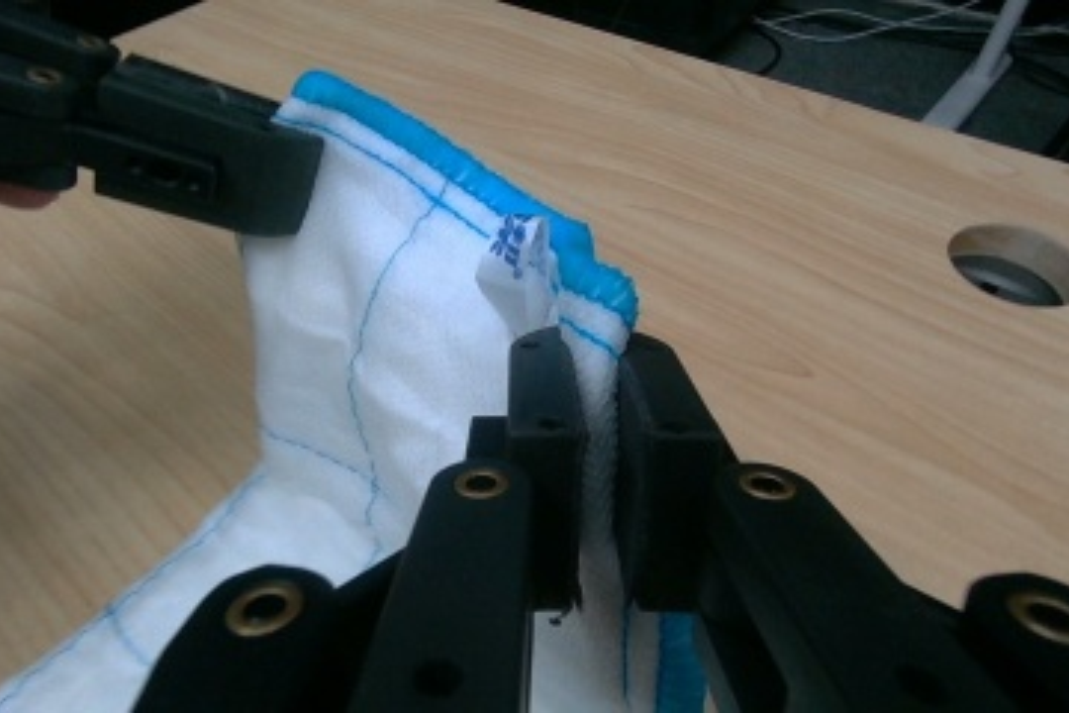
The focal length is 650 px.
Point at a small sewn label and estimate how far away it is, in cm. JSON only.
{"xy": [515, 274], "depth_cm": 9.7}
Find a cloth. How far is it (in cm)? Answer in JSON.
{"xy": [432, 265], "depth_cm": 10.8}
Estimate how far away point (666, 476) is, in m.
0.075
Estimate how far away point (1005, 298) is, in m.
0.258
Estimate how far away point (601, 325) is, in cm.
9.8
